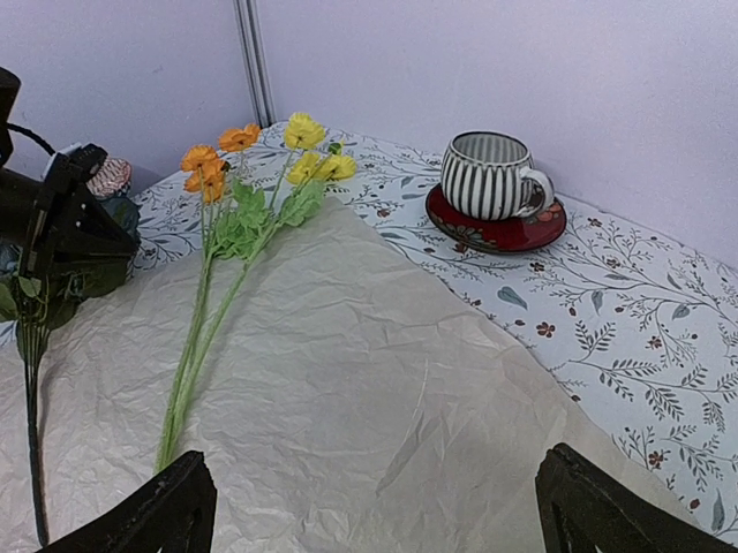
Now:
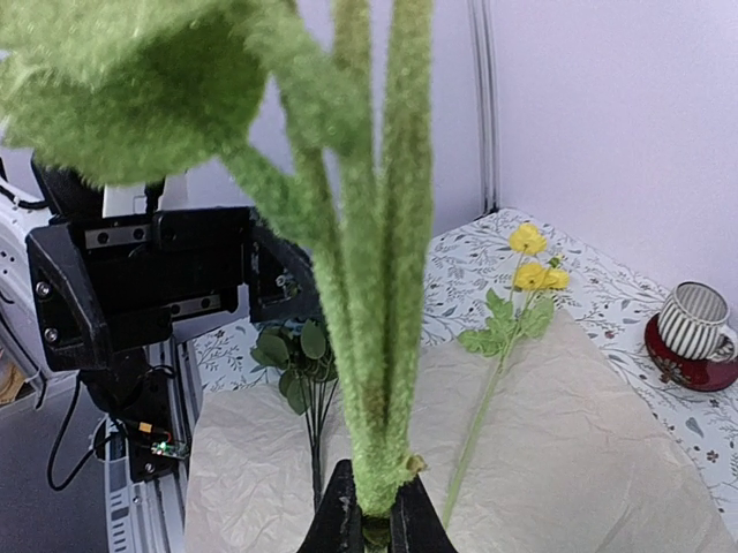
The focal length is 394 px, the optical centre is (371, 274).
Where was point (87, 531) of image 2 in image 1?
out of view
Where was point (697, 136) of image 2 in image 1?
out of view
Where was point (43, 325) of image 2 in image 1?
moved
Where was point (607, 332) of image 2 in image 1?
[380, 211]
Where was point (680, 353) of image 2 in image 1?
[475, 213]
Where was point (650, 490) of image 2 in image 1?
[457, 386]
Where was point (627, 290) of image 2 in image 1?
[411, 168]
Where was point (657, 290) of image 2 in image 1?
hidden
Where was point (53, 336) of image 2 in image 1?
moved
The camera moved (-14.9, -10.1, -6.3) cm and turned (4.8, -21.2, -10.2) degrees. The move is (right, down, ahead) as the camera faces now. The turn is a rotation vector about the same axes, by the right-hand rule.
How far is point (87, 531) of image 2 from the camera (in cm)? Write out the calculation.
Match in image 1: out of view, so can't triangulate
Depth ≈ 32.3 cm
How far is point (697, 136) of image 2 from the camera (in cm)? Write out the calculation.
Match in image 1: out of view, so can't triangulate
Depth ≈ 38.9 cm
